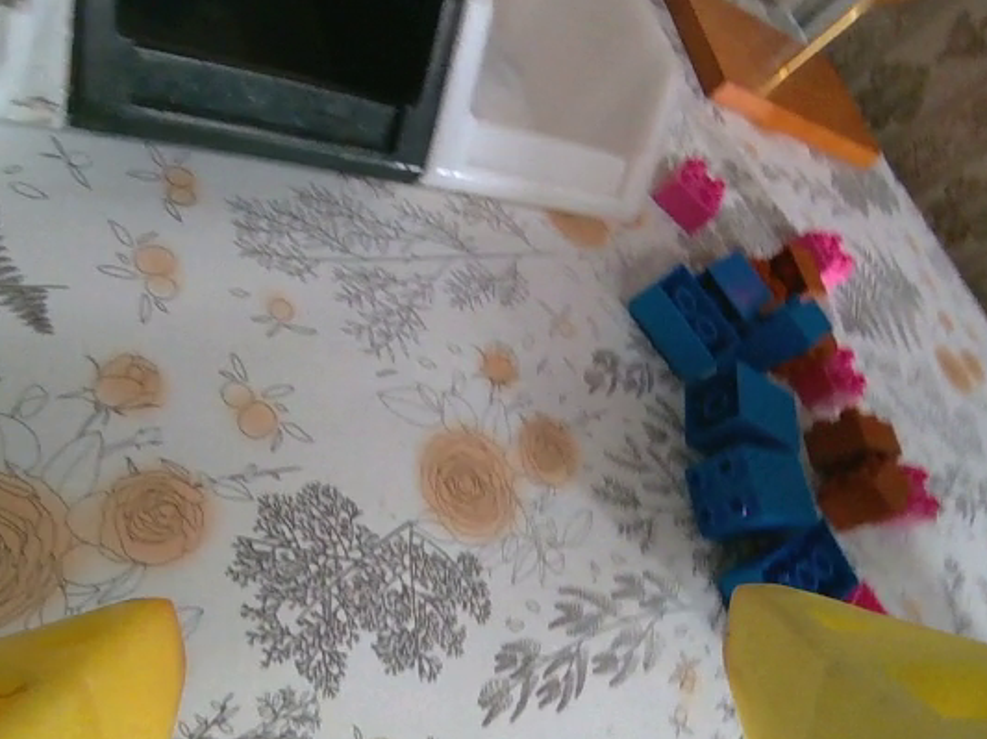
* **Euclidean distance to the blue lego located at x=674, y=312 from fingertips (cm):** 27
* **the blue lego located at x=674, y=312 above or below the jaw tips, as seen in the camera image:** above
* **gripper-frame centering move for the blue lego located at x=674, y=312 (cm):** right: 11, down: 5
